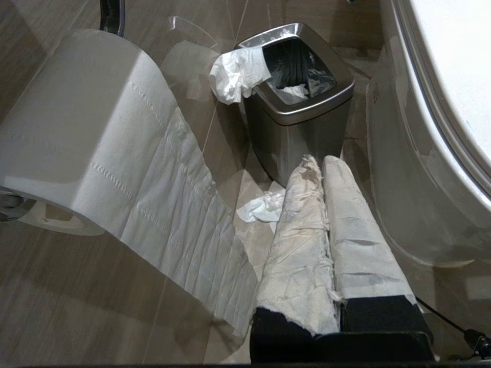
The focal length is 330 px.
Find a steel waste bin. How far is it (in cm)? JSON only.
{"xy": [295, 109], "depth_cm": 58.6}
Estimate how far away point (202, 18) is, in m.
0.49
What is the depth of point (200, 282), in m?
0.30
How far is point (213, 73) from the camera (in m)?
0.56
